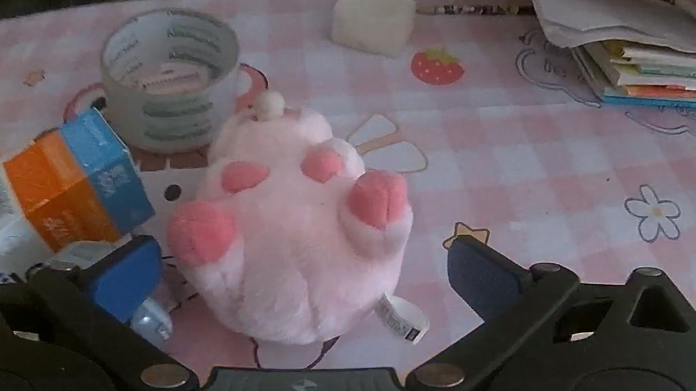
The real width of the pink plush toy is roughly 8.1 cm.
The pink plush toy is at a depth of 15.2 cm.
